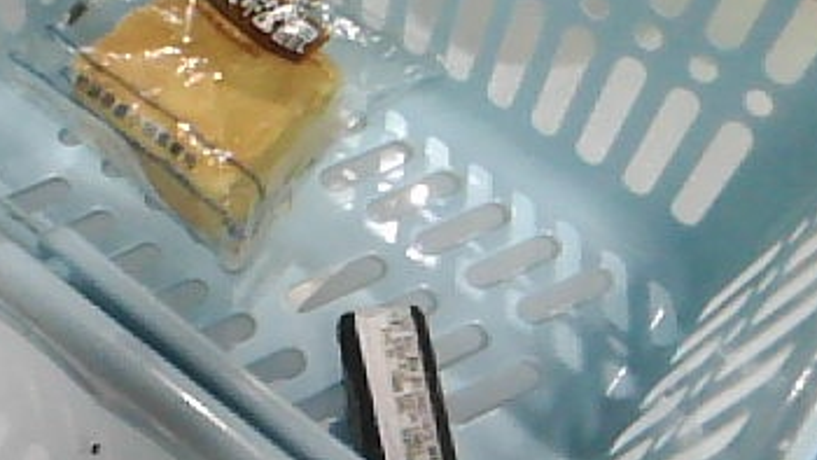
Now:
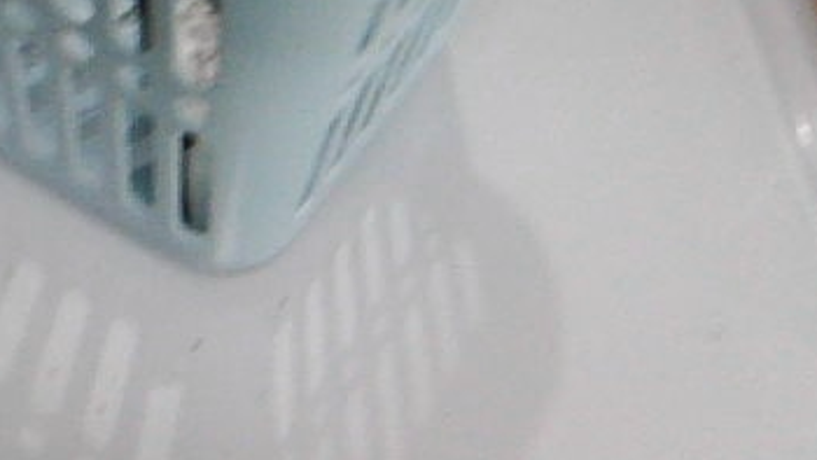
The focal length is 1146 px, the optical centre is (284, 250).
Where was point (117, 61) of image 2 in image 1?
out of view
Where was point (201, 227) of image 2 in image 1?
out of view
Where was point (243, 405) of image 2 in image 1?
out of view
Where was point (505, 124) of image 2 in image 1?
hidden
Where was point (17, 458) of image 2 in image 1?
out of view
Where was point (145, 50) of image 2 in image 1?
out of view
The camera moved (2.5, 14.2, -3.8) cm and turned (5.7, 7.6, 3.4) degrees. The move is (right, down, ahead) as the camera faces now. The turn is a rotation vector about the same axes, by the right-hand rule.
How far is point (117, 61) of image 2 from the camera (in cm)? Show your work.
Match in image 1: out of view, so can't triangulate
Depth: about 30.9 cm
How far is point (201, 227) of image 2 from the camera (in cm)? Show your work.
Match in image 1: out of view, so can't triangulate
Depth: about 36.8 cm
